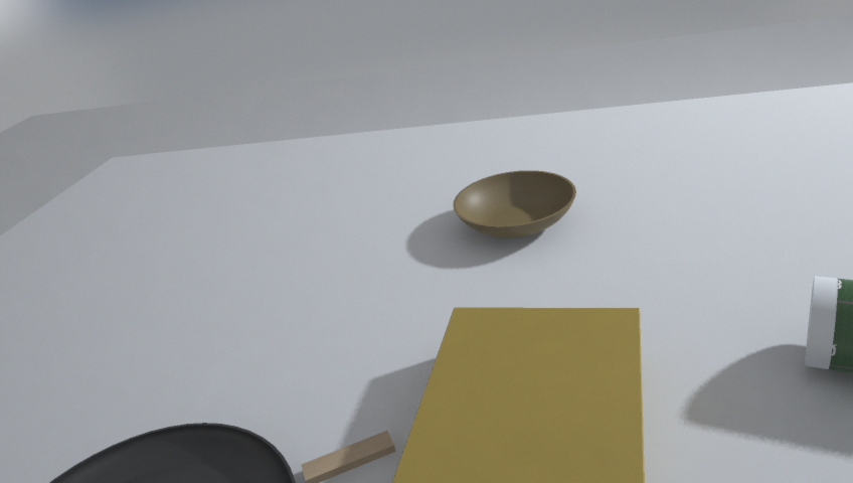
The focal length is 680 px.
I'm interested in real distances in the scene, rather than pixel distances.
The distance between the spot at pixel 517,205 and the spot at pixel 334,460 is 420 millimetres.
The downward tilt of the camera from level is 29°.
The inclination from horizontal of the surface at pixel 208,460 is 18°.
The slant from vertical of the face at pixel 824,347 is 4°.
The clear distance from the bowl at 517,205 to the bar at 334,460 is 277 millimetres.
